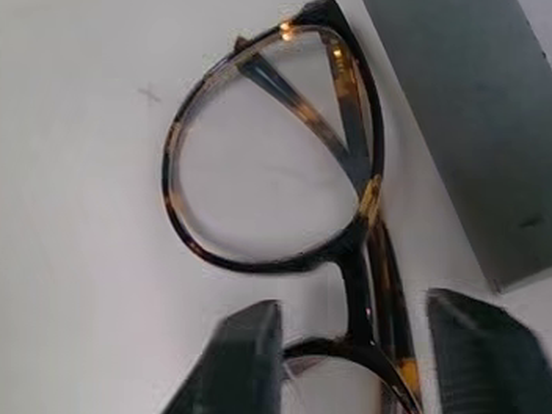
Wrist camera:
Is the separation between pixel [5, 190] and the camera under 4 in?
nope

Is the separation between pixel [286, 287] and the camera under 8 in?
yep

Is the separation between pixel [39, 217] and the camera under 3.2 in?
nope

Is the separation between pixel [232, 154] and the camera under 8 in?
yep

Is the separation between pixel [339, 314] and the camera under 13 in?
yep

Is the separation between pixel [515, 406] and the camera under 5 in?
yep

